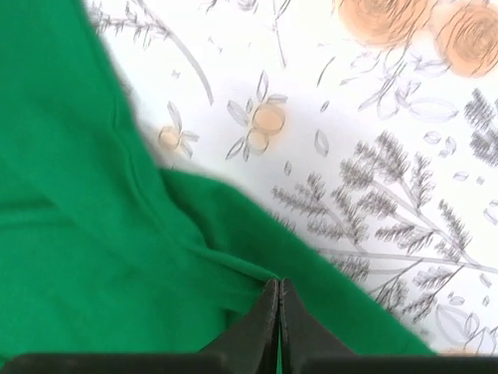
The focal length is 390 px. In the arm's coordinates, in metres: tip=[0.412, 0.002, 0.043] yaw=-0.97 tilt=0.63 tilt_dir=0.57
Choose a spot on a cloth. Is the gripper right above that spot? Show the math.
Cloth: pixel (97, 251)
Going straight down, the gripper lands at: (278, 266)
Error right in the image ≈ -0.080 m
Error up in the image ≈ 0.007 m
Image right, in the arm's axes = (cos(yaw), sin(yaw)) = (cos(-0.97), sin(-0.97)) = (0.565, -0.825)
Image up, in the arm's axes = (-sin(yaw), cos(yaw)) = (0.825, 0.565)
Move = error right * image right + error up * image up = -0.080 * (0.565, -0.825) + 0.007 * (0.825, 0.565) = (-0.039, 0.070) m
Goal = tip + move = (0.412, 0.002) + (-0.039, 0.070) = (0.373, 0.072) m
Length of the move = sqrt((-0.039)^2 + 0.070^2) = 0.080 m
Lined up (within 0.02 m)? 0.080 >= 0.02, so no
